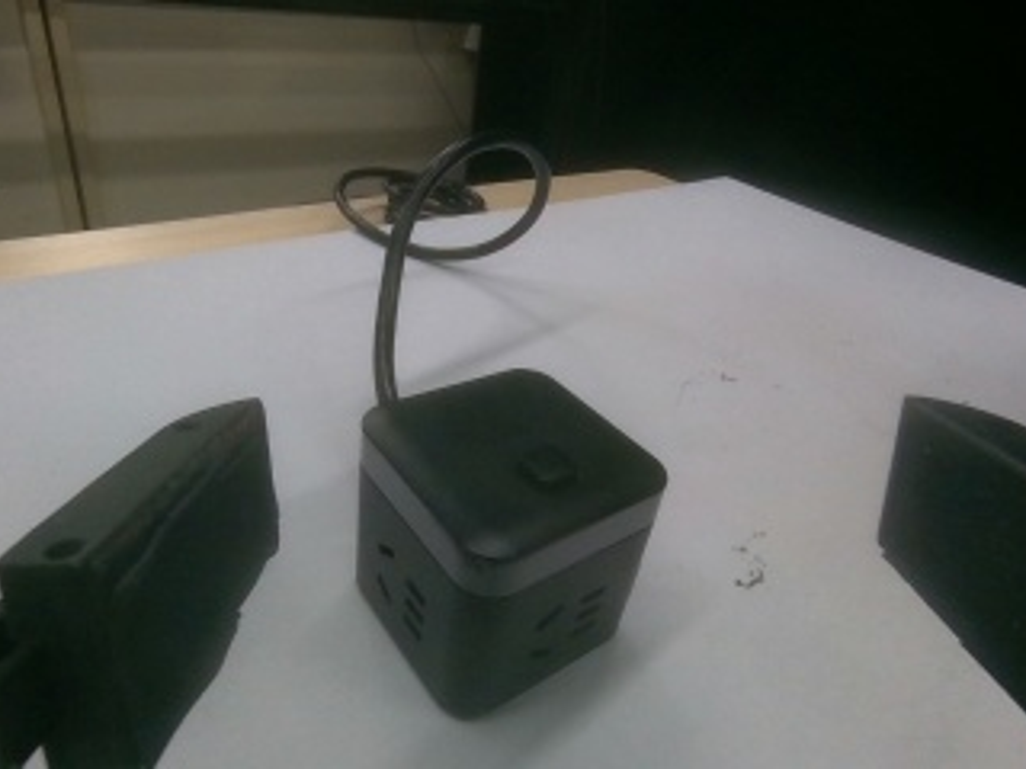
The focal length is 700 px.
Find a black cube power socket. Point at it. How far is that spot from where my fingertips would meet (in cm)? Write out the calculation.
Where the fingertips would meet: pixel (569, 431), depth: about 11.4 cm
Black cube power socket: pixel (511, 488), depth: about 15.6 cm
Ahead = object depth - fingertip depth = 15.6 - 11.4 = 4.2 cm
Right of the fingertips: about -0.9 cm
Down from the fingertips: about 1.6 cm
Straight-line distance = sqrt(ahead^2 + right^2 + down^2) = sqrt(4.2^2 + (-0.9)^2 + 1.6^2) = 4.6 cm
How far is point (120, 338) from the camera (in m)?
0.287
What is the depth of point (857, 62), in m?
0.744
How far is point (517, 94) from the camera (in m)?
1.281
